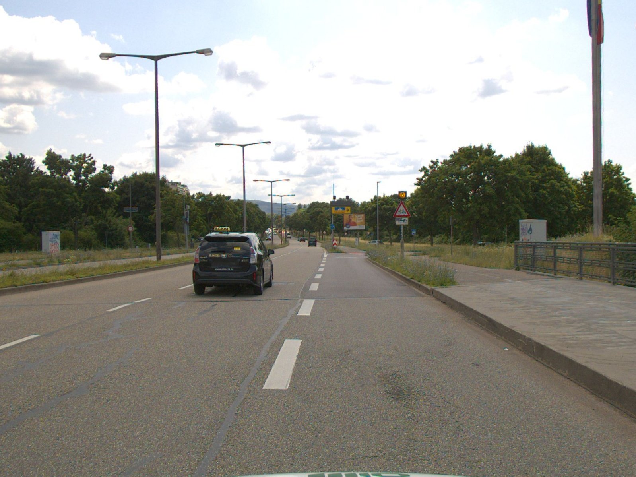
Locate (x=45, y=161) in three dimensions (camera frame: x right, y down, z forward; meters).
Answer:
(-31.42, -8.46, 74.33)

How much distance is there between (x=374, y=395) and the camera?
6.24 m

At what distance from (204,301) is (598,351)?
9.21 m

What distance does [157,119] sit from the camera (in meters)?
31.8

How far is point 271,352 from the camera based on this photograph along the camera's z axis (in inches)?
329

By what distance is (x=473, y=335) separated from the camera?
997 centimetres

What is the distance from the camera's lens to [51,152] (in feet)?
251

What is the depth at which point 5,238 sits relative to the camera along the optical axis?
71904mm

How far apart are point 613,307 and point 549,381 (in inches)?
216

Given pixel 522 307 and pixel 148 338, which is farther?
pixel 522 307

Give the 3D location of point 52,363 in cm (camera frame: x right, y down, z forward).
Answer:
(-306, 138, 746)

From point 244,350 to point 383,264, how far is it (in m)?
26.6

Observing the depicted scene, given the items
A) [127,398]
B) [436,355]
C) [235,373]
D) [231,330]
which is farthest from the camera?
[231,330]

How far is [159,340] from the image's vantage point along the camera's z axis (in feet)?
29.8

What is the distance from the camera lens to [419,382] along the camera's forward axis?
682cm

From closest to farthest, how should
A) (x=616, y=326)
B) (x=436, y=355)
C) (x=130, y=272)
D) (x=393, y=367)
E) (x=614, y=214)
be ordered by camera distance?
1. (x=393, y=367)
2. (x=436, y=355)
3. (x=616, y=326)
4. (x=614, y=214)
5. (x=130, y=272)

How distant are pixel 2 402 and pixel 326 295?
36.7 ft

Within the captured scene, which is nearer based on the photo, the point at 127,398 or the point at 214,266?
the point at 127,398

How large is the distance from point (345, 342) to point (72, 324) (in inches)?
180

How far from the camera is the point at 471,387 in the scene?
21.6 ft

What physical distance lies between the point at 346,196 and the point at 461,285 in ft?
198

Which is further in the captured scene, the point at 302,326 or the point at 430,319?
the point at 430,319

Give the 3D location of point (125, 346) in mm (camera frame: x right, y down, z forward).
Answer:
(-2596, 1390, 8666)
